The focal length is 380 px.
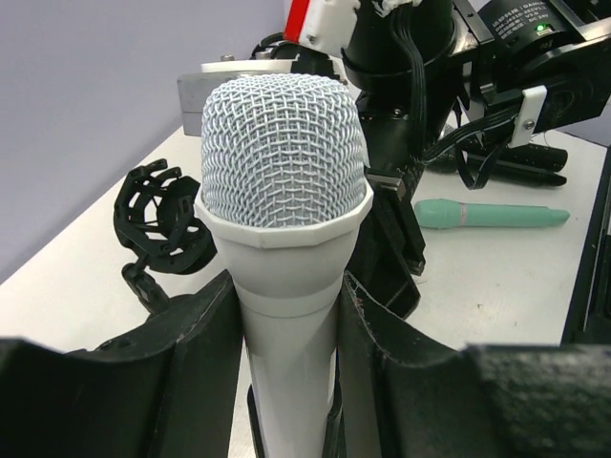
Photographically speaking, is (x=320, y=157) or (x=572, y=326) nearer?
(x=320, y=157)

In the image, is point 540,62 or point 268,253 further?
point 540,62

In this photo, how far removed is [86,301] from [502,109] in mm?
542

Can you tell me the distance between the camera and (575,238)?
56.9cm

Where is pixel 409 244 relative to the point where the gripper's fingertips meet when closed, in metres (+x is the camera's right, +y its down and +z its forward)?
(0.062, -0.011, 0.055)

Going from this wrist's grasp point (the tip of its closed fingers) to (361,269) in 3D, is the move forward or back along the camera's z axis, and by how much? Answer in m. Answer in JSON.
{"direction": "forward", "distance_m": 0.040}

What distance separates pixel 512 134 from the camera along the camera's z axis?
214 millimetres

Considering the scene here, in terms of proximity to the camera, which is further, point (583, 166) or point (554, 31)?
point (583, 166)

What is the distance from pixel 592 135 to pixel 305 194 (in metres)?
0.861

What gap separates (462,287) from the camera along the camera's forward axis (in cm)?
52.6

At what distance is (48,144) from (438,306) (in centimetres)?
58.1

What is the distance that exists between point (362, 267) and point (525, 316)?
1.394 ft

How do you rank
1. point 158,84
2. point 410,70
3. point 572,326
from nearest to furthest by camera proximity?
point 410,70, point 572,326, point 158,84

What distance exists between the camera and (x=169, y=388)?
0.203 ft

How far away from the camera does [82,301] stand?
1.696 ft

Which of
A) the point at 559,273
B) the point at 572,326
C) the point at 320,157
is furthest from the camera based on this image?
the point at 559,273

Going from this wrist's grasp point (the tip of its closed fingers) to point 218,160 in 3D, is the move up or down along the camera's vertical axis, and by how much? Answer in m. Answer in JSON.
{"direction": "up", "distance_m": 0.033}

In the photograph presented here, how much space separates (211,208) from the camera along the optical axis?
0.280 ft

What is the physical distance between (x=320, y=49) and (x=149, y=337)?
0.466 feet

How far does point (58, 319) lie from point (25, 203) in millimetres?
169

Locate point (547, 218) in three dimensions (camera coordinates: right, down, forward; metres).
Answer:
(0.368, -0.021, 0.560)

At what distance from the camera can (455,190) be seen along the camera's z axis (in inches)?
24.39

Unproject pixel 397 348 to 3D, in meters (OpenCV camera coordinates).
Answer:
(0.018, 0.022, 0.073)

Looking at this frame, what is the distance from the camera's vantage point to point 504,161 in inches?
24.26

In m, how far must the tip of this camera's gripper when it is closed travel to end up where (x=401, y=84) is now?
0.120

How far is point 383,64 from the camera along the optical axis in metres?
0.188

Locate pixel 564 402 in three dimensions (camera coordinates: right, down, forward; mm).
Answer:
(21, 14, 30)
